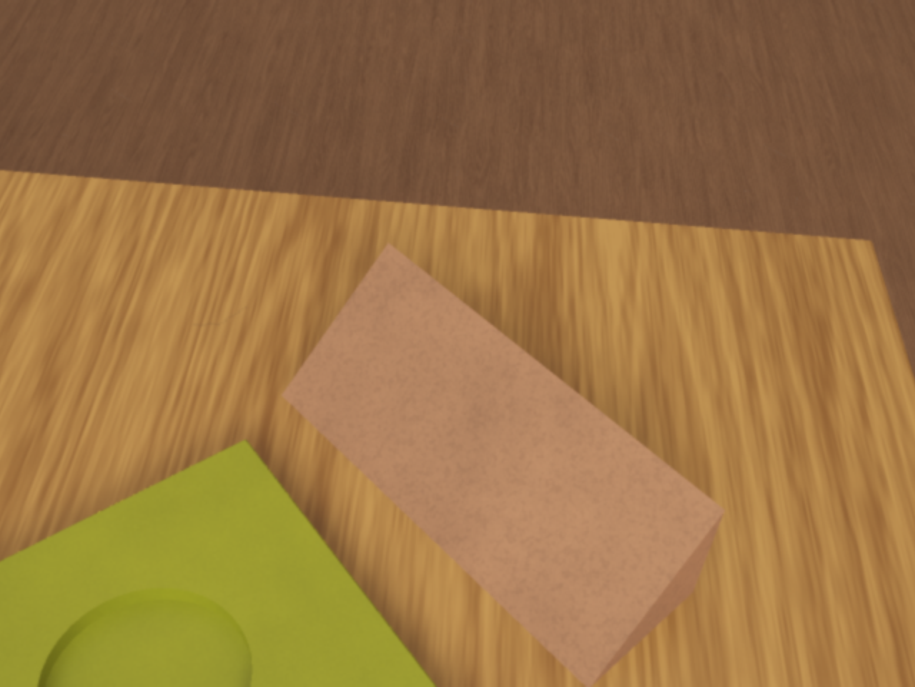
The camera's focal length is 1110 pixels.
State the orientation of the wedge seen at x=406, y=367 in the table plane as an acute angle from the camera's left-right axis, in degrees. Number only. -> 47
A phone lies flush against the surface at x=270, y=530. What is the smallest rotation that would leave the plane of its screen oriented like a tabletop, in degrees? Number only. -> 0
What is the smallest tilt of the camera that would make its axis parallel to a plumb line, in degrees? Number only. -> 44
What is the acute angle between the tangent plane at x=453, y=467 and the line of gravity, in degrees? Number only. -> 48
